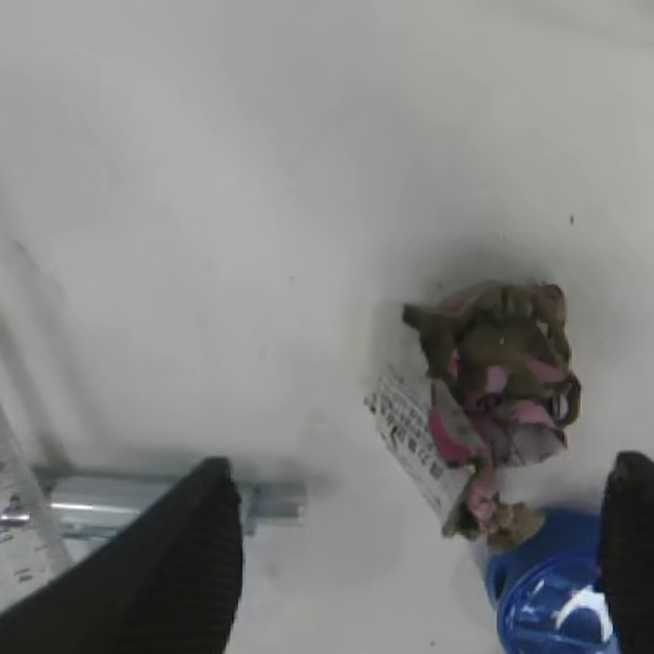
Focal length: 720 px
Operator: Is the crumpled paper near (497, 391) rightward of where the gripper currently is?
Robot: yep
